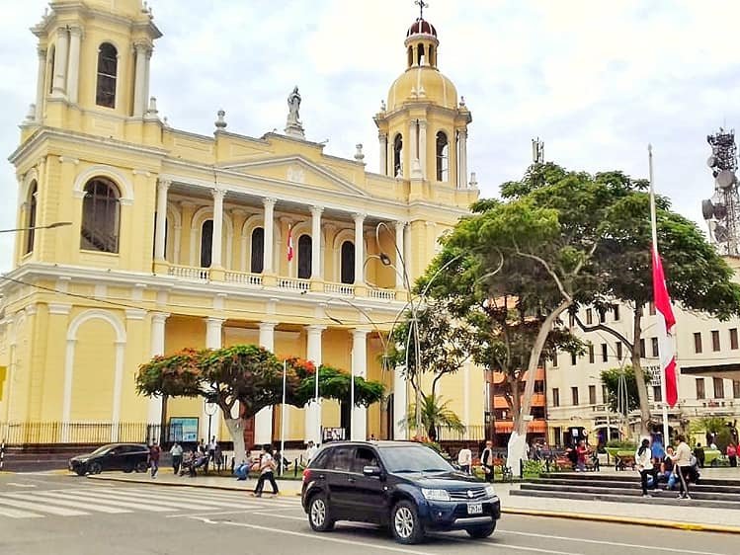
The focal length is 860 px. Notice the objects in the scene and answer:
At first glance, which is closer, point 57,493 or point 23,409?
point 57,493

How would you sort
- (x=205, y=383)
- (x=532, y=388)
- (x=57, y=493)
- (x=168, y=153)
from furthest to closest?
(x=168, y=153) → (x=205, y=383) → (x=532, y=388) → (x=57, y=493)

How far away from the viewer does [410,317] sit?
36372 millimetres

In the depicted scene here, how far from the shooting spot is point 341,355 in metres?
49.8

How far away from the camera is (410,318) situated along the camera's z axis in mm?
35716

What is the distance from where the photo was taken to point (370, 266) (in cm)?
5290

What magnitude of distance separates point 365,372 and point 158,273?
13.2 meters

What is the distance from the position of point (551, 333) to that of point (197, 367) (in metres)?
13.9

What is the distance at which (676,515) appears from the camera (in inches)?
628

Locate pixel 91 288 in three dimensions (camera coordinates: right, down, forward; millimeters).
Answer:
(-12593, 514, 39324)

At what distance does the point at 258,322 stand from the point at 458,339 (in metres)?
12.5

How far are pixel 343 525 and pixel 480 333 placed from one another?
20.3 metres

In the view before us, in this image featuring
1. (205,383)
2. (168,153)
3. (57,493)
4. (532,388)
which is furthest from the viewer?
(168,153)

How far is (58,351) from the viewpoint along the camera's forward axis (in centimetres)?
3817

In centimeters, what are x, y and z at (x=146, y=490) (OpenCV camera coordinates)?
(-646, 617, 2514)

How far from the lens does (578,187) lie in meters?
31.6

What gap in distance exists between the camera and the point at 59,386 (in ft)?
124

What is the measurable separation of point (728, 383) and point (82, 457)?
3924 centimetres

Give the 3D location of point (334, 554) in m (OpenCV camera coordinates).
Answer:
(-0.45, 3.49, 10.86)

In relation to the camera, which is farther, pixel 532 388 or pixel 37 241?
pixel 37 241

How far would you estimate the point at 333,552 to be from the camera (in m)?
11.1

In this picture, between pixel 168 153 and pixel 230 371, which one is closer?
pixel 230 371

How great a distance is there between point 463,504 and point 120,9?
37.7 m
